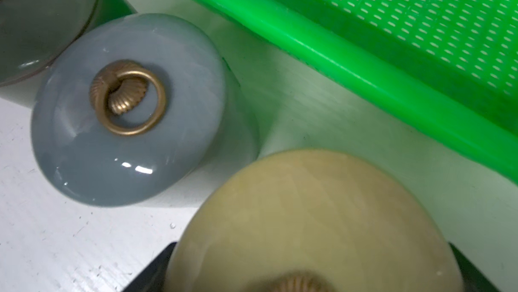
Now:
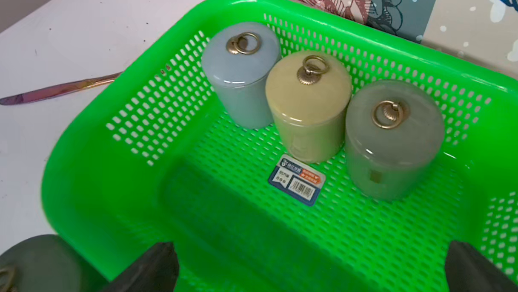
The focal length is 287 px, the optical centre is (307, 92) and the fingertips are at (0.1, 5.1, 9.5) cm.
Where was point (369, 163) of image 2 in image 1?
out of view
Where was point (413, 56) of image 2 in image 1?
out of view
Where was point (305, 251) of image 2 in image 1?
[360, 29]
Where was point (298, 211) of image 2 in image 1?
out of view
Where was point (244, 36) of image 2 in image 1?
out of view
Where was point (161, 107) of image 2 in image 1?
out of view
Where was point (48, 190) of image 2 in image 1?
out of view
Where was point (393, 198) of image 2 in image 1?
out of view
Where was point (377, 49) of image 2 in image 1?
out of view
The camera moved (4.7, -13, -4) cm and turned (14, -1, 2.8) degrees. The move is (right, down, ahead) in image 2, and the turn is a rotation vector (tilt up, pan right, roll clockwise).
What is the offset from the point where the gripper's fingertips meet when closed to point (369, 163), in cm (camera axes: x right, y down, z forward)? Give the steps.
Same point in image 1: out of view, so can't triangulate
Depth by eye ≈ 23.0 cm
Right of the camera ≈ 5.0 cm
Down from the camera ≈ 5.3 cm
Offset = (right, down, depth) - fingertips = (5.0, 5.3, 23.0) - (0.1, 5.1, 9.5) = (4.9, 0.2, 13.5) cm
If I closed now, would that point be between the fingertips? no
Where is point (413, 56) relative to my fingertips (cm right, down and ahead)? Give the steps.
Same point in image 1: out of view, so can't triangulate
Depth by eye ≈ 26.9 cm
Right of the camera ≈ 9.9 cm
Down from the camera ≈ -3.2 cm
Offset = (right, down, depth) - fingertips = (9.9, -3.2, 26.9) - (0.1, 5.1, 9.5) = (9.8, -8.3, 17.4) cm
If I closed now, would that point be between the fingertips? no
